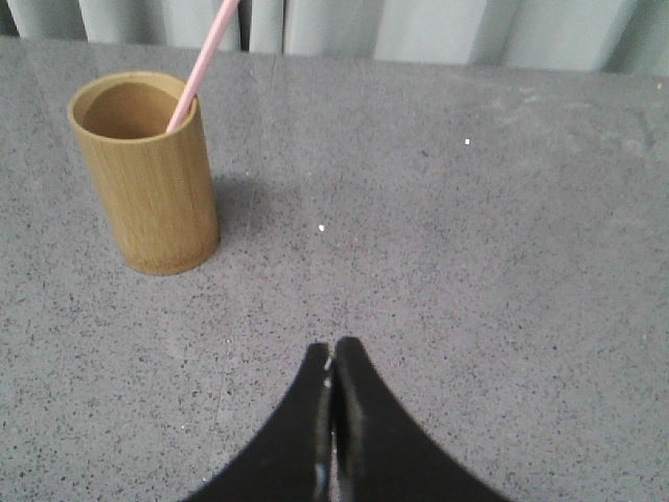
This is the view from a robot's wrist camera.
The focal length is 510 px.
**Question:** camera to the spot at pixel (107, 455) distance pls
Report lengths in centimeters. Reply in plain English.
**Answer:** The depth of the spot at pixel (107, 455) is 30.9 cm.

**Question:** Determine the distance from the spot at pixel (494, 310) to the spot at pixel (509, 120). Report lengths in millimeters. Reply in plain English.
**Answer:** Measured in 3D, the distance from the spot at pixel (494, 310) to the spot at pixel (509, 120) is 273 mm.

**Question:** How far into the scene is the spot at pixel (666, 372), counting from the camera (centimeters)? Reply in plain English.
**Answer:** Measured from the camera, the spot at pixel (666, 372) is 37.4 cm away.

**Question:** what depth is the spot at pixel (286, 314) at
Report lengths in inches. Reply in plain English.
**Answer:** The distance between the lens and the spot at pixel (286, 314) is 15.2 in.

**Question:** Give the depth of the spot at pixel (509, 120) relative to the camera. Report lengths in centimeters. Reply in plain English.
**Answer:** Seen from the camera, the spot at pixel (509, 120) lies at a depth of 58.4 cm.

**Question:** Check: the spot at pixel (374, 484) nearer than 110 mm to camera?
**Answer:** Yes

